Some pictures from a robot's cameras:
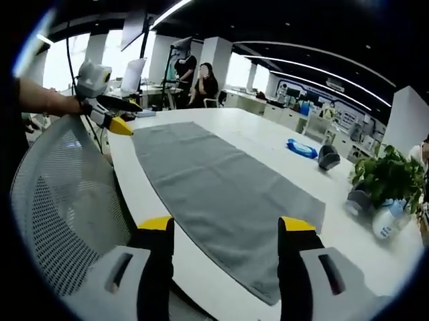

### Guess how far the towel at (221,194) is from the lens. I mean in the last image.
12.6 in.

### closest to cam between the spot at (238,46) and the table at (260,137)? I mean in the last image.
The table at (260,137).

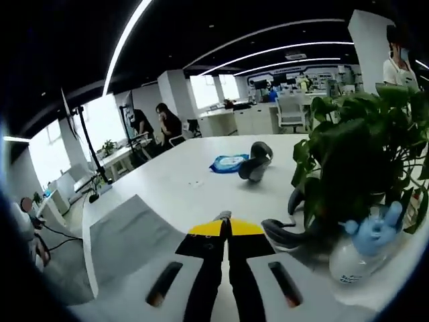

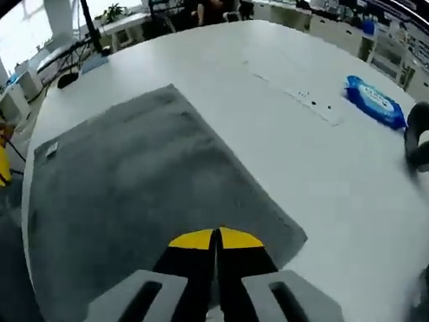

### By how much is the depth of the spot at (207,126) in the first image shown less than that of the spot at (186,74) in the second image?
169.1 in.

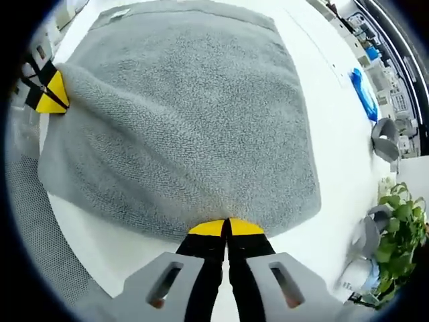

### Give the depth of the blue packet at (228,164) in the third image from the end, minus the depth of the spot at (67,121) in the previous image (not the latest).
12.7 in.

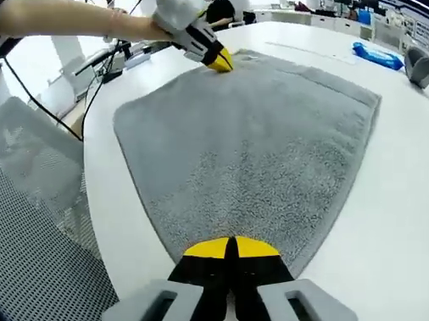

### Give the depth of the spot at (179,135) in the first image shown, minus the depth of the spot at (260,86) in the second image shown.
-188.2 in.

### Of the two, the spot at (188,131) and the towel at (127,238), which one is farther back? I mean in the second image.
The spot at (188,131).

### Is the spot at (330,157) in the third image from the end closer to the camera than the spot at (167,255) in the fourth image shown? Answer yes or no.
No.

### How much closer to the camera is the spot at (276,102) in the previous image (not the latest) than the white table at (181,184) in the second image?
18.4 in.

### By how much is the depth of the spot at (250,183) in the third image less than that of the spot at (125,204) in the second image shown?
13.1 in.

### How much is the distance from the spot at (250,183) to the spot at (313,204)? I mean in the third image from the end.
3.1 in.

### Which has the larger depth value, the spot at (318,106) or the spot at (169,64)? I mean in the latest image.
The spot at (169,64).

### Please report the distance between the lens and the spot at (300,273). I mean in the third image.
5.5 in.

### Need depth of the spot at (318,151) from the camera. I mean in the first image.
29.7 in.

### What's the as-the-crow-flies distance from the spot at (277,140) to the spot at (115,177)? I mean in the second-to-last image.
5.8 in.

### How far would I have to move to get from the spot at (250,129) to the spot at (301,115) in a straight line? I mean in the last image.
2.7 in.

